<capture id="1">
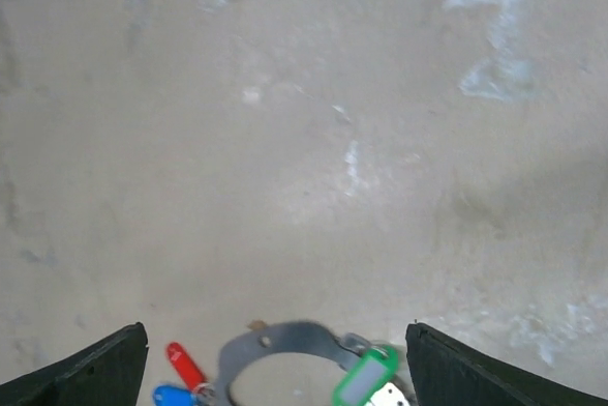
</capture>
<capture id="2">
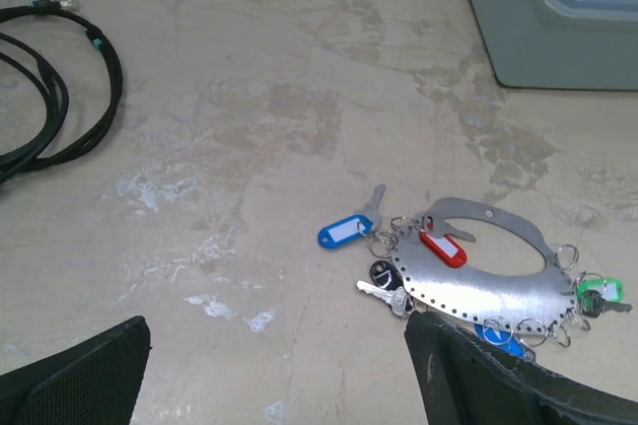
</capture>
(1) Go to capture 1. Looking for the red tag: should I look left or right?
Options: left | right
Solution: left
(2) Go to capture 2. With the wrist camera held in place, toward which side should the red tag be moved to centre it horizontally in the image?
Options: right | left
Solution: left
